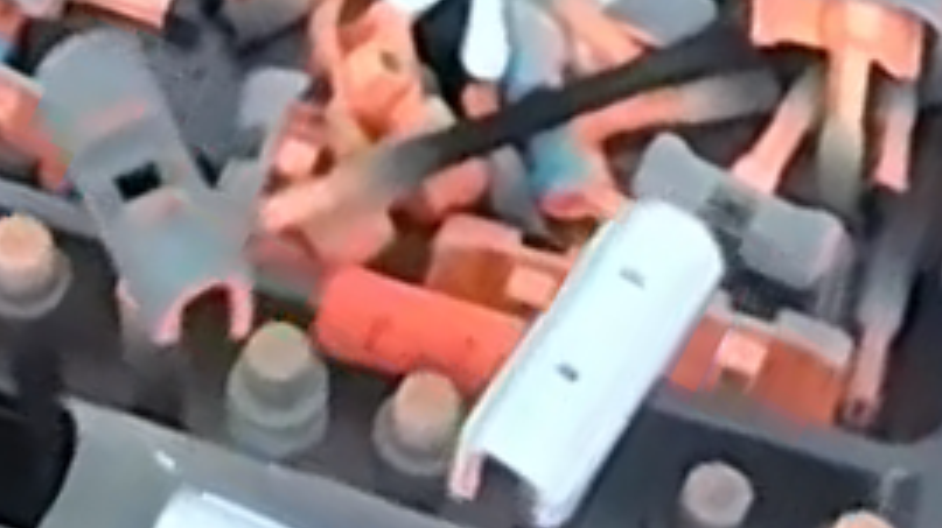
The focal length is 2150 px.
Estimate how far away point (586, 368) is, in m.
0.47
